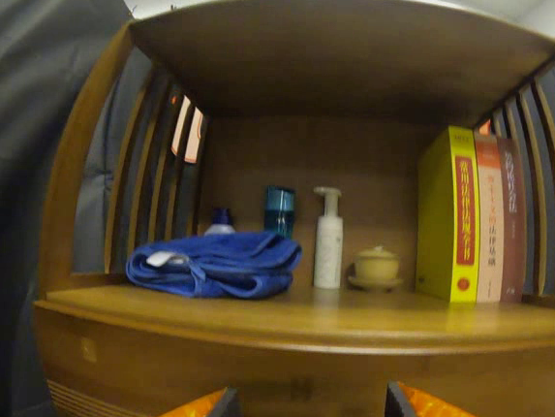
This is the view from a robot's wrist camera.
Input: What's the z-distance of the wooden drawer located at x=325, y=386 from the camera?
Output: 19.1 cm
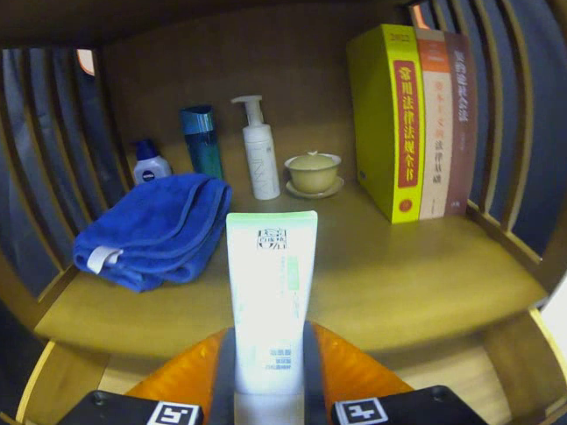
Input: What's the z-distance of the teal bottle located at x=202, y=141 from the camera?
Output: 45.0 cm
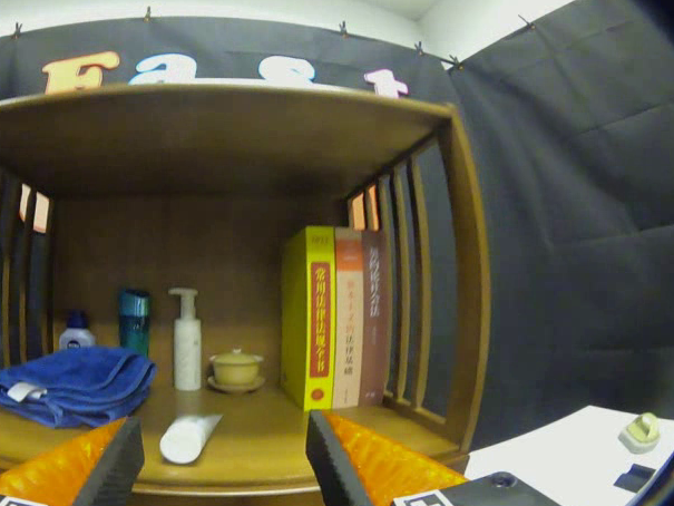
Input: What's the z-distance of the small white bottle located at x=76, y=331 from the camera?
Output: 50.5 cm
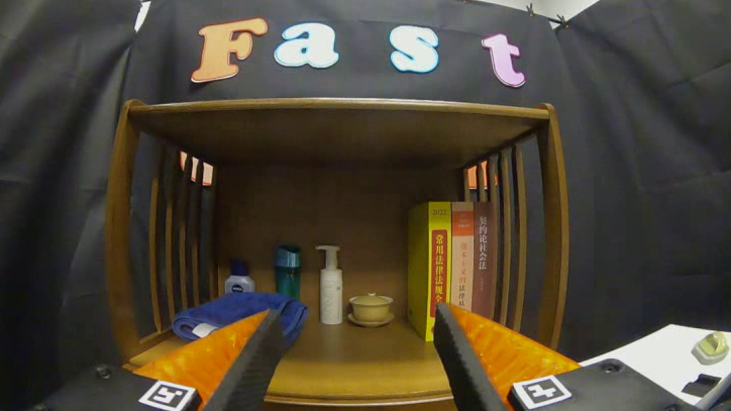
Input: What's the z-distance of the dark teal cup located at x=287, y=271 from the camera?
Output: 70.3 cm
